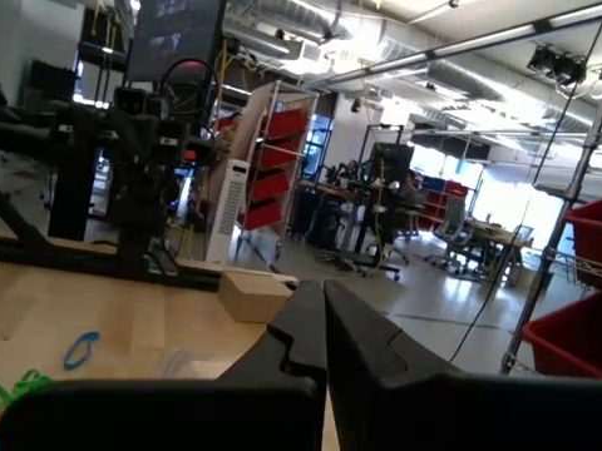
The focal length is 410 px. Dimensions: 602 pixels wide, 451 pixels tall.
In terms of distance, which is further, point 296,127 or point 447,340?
point 296,127

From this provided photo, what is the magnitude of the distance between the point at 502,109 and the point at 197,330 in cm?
635.0

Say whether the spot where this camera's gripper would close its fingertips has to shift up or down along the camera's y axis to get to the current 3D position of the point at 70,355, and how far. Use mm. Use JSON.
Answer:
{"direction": "down", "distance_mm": 126}

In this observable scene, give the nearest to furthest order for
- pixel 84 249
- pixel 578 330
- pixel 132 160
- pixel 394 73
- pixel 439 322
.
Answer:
1. pixel 132 160
2. pixel 84 249
3. pixel 578 330
4. pixel 439 322
5. pixel 394 73

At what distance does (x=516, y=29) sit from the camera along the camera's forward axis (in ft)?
10.61

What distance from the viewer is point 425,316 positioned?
12.527ft

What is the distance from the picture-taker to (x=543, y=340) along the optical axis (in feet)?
3.71

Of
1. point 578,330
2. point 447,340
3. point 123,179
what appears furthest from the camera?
point 447,340

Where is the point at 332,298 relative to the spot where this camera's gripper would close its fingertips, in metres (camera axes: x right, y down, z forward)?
(0.002, -0.003, -0.019)

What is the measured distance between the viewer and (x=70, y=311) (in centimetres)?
53.3

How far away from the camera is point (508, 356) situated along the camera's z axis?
126.3 cm

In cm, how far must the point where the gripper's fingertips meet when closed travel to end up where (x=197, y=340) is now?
49.4

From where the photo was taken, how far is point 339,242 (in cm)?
553.6

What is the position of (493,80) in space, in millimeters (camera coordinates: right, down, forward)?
(2421, -1831, 5263)

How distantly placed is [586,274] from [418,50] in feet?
14.73

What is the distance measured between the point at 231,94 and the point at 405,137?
2.61 meters

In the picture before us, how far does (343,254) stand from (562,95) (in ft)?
11.84

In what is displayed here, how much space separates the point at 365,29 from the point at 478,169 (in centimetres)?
276.1

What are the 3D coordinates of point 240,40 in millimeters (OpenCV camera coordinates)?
(-827, -2485, 5427)

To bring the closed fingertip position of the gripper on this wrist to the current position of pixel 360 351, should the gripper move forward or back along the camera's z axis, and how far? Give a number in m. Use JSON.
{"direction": "back", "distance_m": 0.042}

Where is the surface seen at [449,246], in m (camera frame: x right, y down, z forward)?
(2.127, 0.299, 5.985)

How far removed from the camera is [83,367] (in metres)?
0.42

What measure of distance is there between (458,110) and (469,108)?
15.4 centimetres

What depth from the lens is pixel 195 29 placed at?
3.566 ft

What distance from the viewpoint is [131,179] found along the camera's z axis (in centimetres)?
62.0

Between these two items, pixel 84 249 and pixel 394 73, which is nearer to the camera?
pixel 84 249

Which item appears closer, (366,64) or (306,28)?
(306,28)
